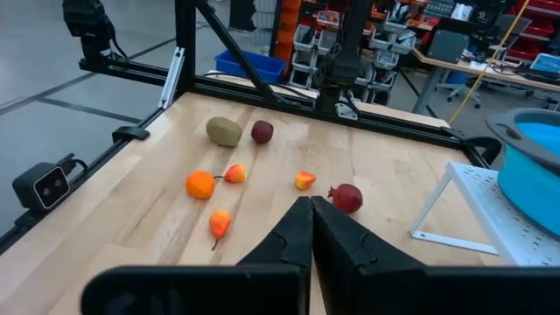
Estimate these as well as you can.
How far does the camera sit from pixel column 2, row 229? approximately 1220 mm
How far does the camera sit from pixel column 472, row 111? approximately 3526 mm
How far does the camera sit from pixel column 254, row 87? approximately 762 mm
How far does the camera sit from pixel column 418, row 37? approximately 2157 mm
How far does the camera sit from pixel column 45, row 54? approximately 2750 mm
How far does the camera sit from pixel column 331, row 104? approximately 703 mm
